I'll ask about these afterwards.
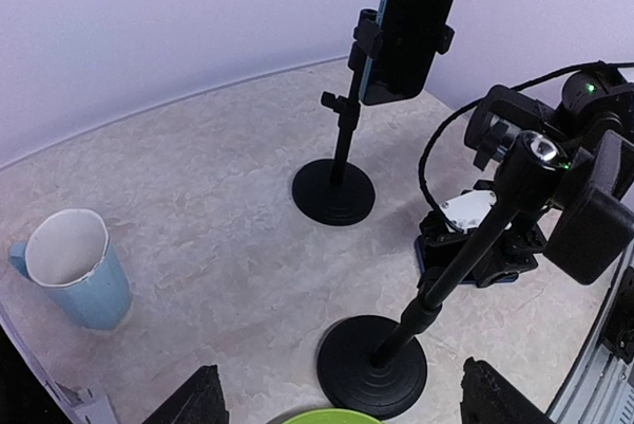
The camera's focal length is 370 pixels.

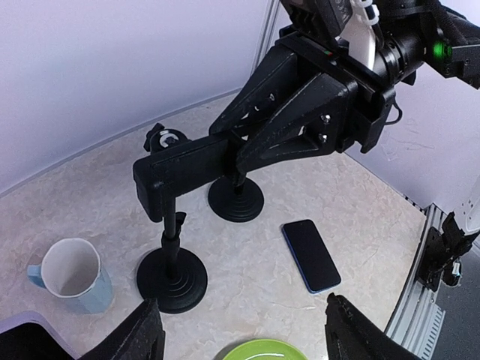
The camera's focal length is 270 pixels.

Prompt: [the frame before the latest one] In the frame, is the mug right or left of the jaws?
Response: left

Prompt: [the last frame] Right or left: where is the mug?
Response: left

